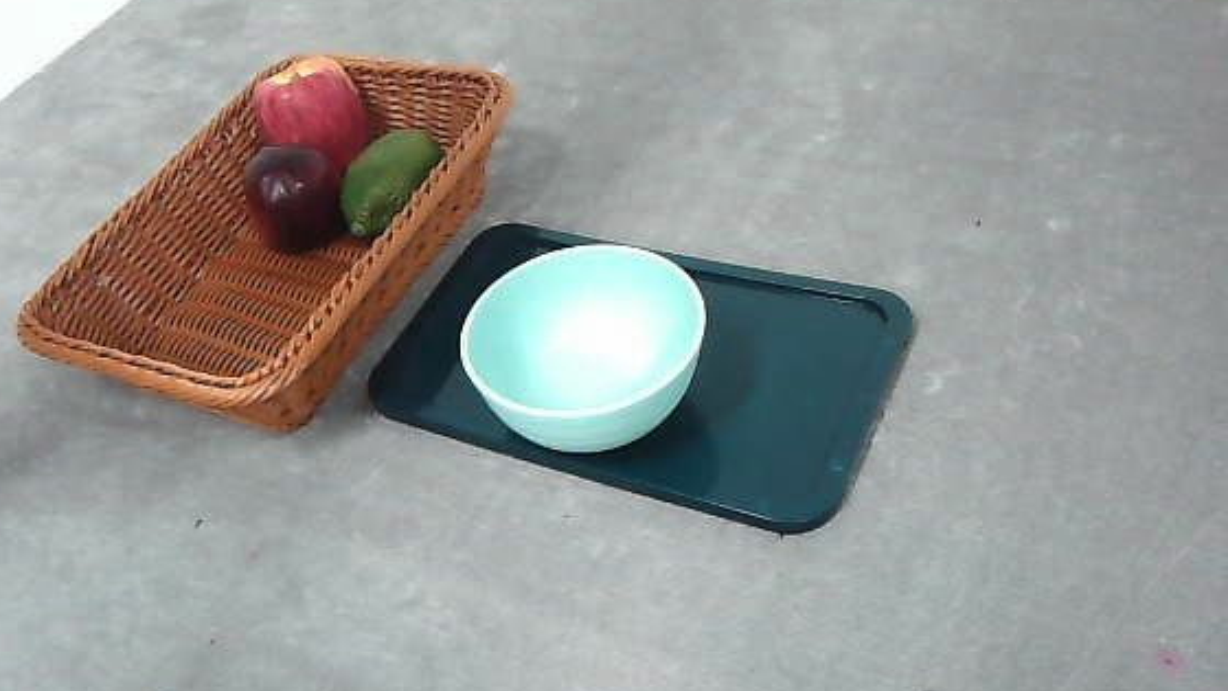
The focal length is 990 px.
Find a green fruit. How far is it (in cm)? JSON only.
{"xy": [389, 180], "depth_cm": 58.5}
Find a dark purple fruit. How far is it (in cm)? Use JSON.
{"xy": [288, 194], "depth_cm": 59.2}
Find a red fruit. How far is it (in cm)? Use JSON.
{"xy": [312, 104], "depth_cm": 62.1}
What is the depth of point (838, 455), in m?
0.47
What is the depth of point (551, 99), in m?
0.71
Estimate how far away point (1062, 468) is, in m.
0.45
